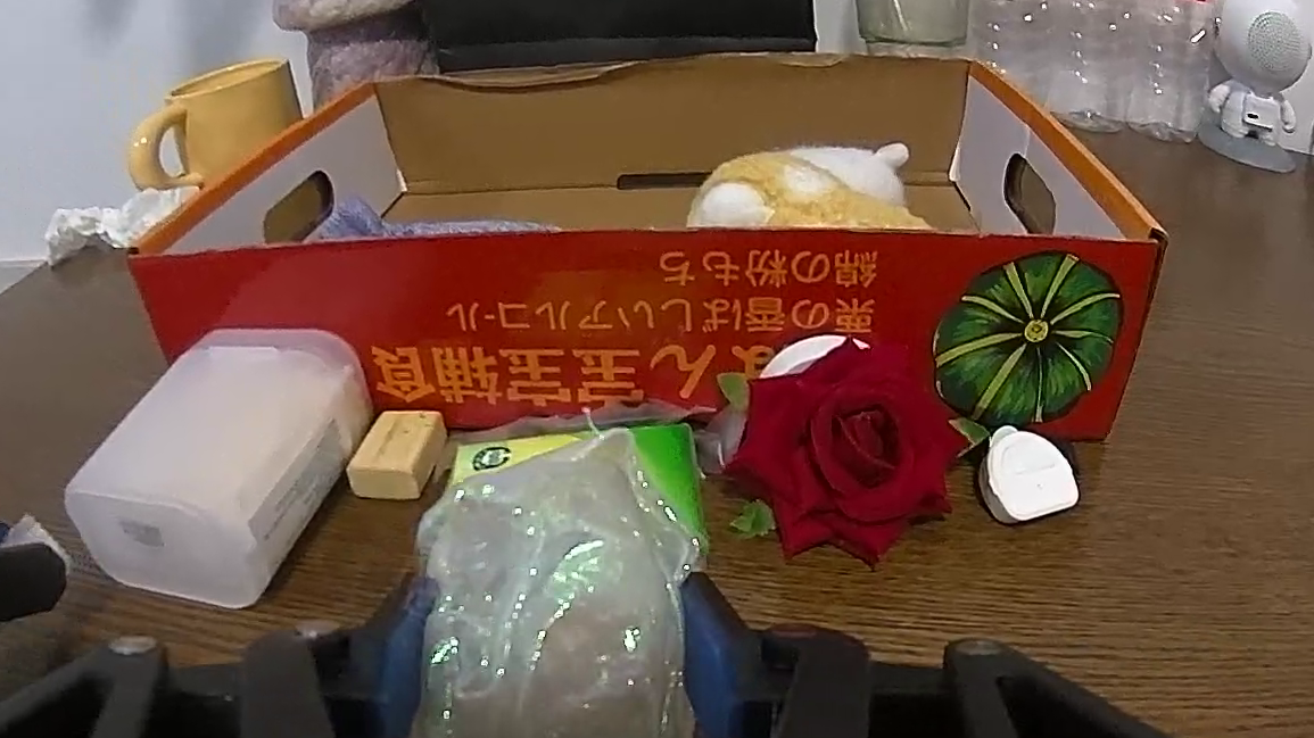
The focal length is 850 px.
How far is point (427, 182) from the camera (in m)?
0.465
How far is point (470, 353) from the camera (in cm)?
25.3
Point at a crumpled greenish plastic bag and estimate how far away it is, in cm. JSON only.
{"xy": [554, 619], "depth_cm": 11.5}
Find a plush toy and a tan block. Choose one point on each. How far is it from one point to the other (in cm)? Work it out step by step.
Plush toy: at (804, 185), depth: about 27.4 cm
Tan block: at (394, 453), depth: about 25.1 cm
Gap in the image plane: about 16.0 cm
Depth gap = 27.4 - 25.1 = 2.3 cm
Total distance = sqrt(gap in the image plane^2 + depth gap^2) = sqrt(16.0^2 + 2.3^2) = 16.2 cm
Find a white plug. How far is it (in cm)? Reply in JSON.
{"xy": [1026, 475], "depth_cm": 20.6}
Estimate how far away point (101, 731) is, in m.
0.067
